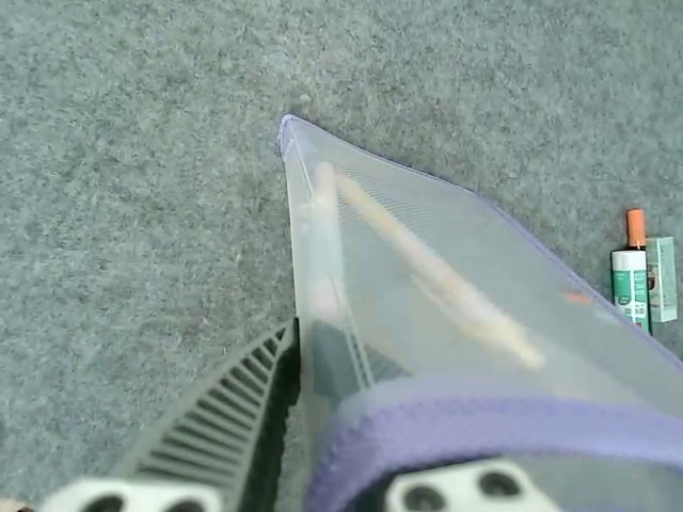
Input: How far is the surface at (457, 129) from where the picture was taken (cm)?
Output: Around 29.8 centimeters.
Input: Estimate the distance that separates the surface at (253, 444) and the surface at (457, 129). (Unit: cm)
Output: Around 25.4 centimeters, point to point.
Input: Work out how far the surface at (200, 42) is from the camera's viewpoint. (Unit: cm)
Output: 24.7 centimeters or so.
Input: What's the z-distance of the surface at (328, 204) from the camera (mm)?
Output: Around 213 millimeters.
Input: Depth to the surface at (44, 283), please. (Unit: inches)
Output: I'd say 8.9 inches.
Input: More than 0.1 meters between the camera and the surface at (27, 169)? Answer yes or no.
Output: Yes.
